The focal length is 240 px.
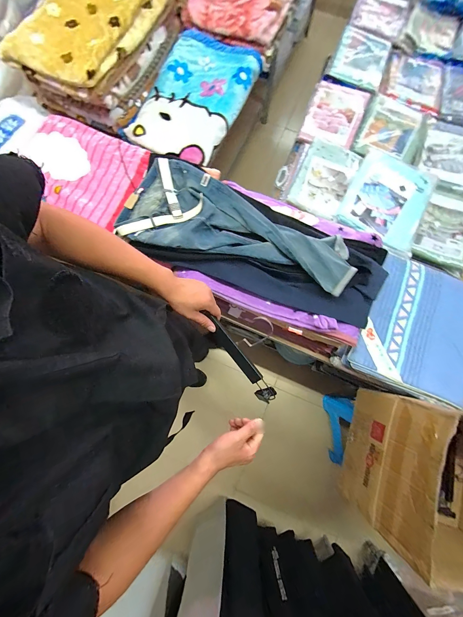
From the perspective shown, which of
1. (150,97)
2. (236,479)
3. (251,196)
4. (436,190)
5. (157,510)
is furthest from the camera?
(236,479)

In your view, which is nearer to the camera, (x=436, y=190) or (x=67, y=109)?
(x=436, y=190)

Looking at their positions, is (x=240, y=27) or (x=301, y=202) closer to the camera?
(x=301, y=202)

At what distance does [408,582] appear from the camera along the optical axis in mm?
1095

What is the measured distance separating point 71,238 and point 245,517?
4.671 ft

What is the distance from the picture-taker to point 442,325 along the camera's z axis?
94.6 cm

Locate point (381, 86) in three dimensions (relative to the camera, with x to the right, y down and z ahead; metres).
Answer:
(0.739, -1.093, 1.179)

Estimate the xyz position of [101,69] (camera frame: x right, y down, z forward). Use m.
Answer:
(-0.530, -0.975, 0.976)

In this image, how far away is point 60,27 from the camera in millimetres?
1055

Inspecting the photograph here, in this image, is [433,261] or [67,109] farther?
[67,109]

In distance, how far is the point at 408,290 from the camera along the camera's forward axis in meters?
0.941

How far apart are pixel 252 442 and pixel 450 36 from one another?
7.156 feet

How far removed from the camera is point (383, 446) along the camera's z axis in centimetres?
77.2

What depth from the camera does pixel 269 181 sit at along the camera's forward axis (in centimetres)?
156.2

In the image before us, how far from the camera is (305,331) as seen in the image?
953 mm

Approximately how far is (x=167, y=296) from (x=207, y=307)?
0.276ft

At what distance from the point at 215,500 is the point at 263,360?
0.785 metres

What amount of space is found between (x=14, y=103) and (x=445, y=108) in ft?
7.054

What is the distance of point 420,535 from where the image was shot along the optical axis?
58.9 centimetres

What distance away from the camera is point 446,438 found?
2.000ft

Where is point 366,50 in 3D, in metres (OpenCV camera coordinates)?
(0.673, -1.287, 1.197)

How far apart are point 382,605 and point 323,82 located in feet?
7.462

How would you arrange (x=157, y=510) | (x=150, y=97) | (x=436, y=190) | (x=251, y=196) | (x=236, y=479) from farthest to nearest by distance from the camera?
(x=236, y=479) → (x=150, y=97) → (x=436, y=190) → (x=251, y=196) → (x=157, y=510)
